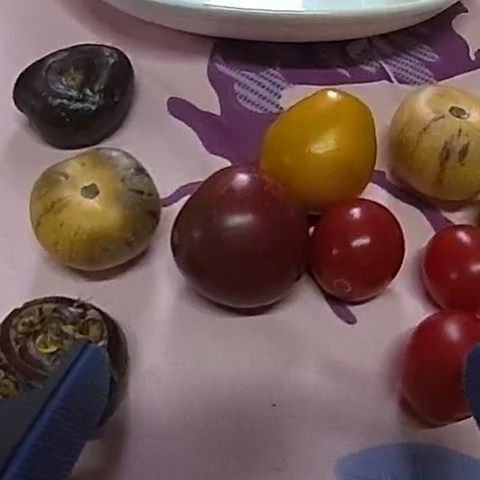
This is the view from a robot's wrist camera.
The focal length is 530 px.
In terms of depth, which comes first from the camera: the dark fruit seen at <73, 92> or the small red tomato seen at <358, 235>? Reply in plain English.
Of the dark fruit seen at <73, 92> and the small red tomato seen at <358, 235>, the one in front from the camera's view is the small red tomato.
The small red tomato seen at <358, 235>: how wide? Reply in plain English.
For the small red tomato seen at <358, 235>, the width is 2.8 centimeters.
